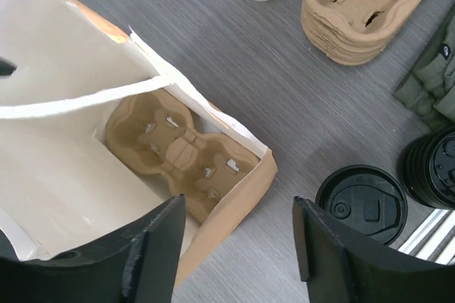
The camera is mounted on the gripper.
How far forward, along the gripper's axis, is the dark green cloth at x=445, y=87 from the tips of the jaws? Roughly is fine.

20cm

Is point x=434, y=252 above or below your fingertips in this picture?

below

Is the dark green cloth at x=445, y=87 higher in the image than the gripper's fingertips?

yes

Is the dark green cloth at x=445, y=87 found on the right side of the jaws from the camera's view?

yes

